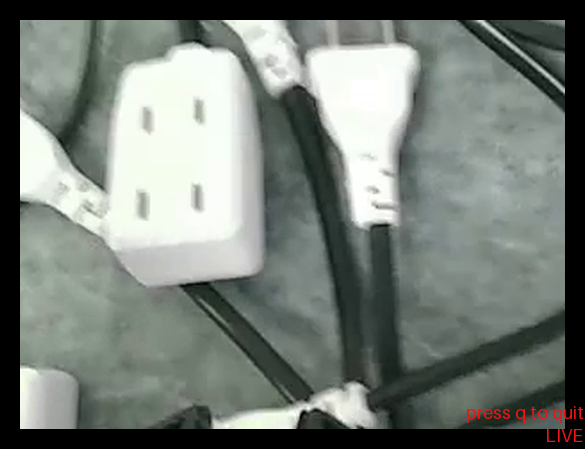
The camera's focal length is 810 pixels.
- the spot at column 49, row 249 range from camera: 0.202m
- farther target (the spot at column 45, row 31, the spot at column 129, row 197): The spot at column 45, row 31
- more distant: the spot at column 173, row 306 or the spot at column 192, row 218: The spot at column 173, row 306
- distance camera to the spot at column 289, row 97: 0.188m
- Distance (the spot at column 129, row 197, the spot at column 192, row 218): 0.015m
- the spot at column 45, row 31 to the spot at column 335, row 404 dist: 0.123m
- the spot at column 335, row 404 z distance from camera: 0.173m
